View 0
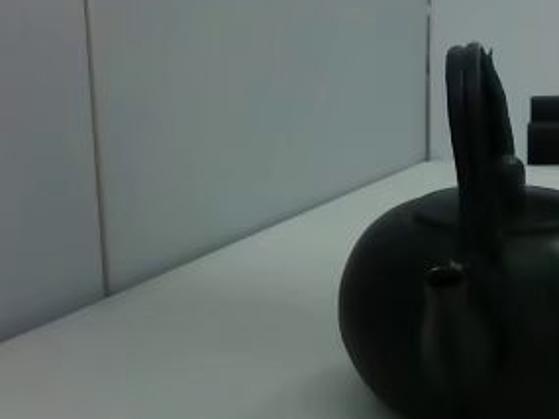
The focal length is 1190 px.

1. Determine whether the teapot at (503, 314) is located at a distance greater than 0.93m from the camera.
No
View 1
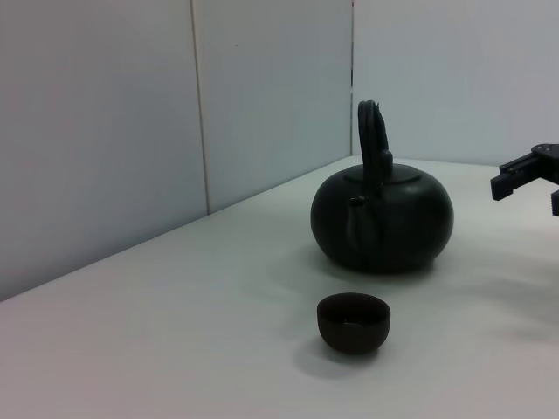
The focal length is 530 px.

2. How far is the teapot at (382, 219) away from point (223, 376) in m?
About 0.190m
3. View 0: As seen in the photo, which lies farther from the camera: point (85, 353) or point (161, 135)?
Point (161, 135)
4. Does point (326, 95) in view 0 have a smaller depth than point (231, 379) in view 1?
No
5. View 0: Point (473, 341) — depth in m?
About 0.438m
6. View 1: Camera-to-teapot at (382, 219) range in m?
About 0.454m
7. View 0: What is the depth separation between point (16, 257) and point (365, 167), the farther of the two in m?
About 0.294m
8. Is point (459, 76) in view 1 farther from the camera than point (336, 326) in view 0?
Yes
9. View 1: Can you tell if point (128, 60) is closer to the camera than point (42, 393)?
No
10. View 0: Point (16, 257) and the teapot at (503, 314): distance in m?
About 0.282m
